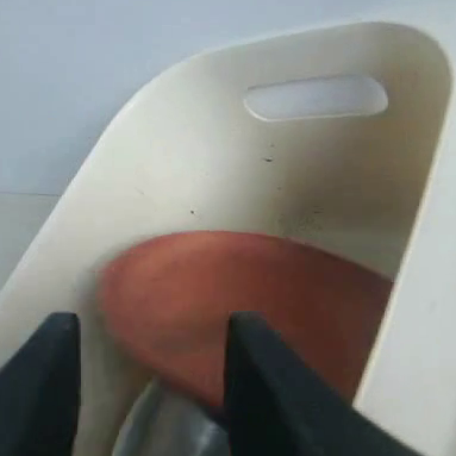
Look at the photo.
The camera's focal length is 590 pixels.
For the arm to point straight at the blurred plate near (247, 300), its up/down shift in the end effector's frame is 3 inches down.
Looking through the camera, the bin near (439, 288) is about 8 inches away.
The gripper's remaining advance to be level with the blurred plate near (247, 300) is 5 inches.
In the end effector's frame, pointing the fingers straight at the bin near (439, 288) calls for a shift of 4 inches right and 1 inch down.
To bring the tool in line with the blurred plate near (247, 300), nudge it right.
